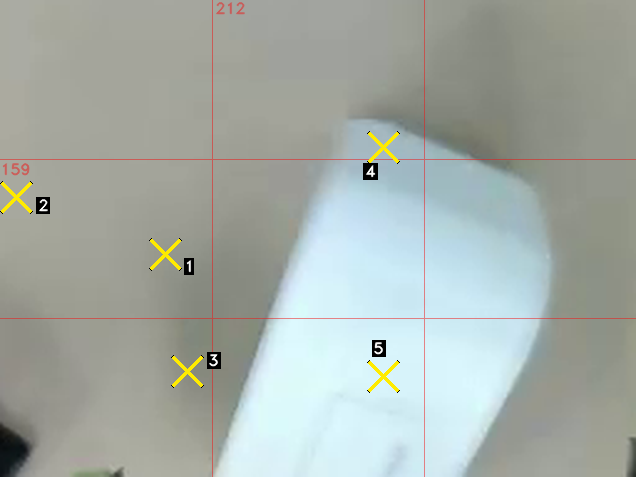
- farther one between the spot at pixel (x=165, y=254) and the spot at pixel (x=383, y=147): the spot at pixel (x=165, y=254)
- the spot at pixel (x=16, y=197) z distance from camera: 248 mm
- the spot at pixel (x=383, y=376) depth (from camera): 169 mm
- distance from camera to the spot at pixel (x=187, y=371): 261 mm
